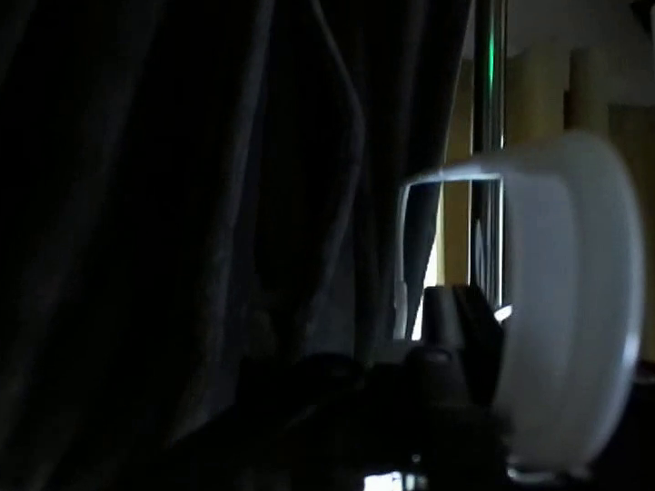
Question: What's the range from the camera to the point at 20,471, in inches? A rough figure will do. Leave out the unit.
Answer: 11

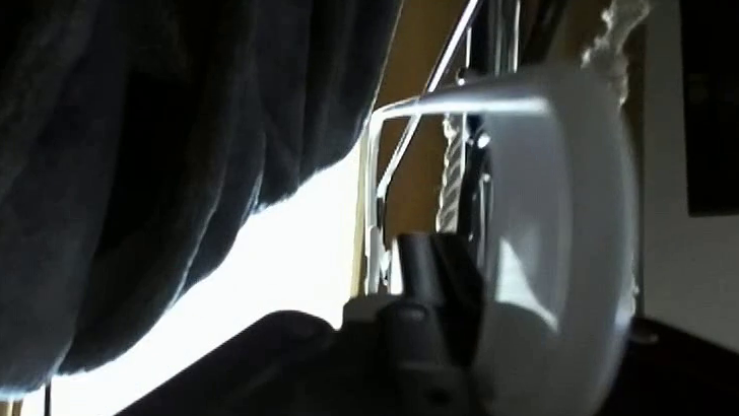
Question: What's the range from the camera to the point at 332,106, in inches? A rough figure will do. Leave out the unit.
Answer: 15

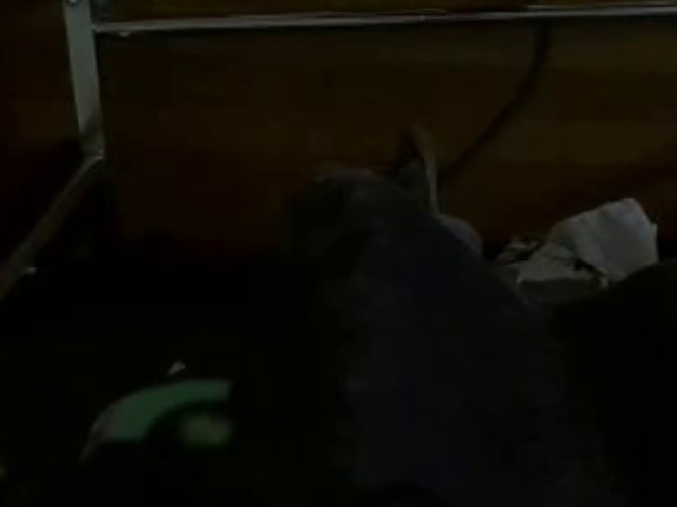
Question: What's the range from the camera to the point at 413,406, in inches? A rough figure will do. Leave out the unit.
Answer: 17

